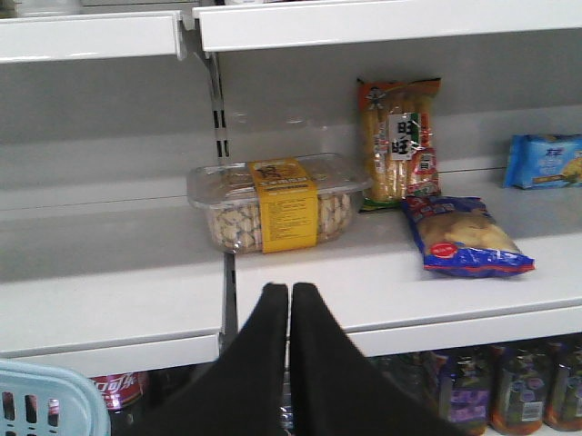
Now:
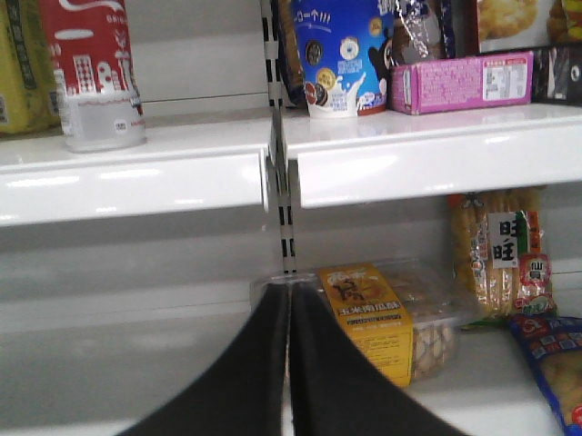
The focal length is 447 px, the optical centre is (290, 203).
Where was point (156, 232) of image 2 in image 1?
[100, 132]
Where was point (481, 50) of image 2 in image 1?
out of view
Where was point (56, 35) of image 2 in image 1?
out of view
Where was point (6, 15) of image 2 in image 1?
out of view
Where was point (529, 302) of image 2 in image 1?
[419, 188]
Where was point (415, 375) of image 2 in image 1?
[321, 237]
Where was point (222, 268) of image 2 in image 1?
[163, 167]
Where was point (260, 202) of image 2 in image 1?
[174, 53]
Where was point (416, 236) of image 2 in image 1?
[333, 138]
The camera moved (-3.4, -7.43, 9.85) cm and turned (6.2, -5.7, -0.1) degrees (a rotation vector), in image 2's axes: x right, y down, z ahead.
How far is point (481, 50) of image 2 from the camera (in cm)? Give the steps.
Match in image 1: out of view, so can't triangulate
Depth by eye ≈ 49.7 cm
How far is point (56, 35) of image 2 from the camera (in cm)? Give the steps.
Match in image 1: out of view, so can't triangulate
Depth by eye ≈ 26.9 cm
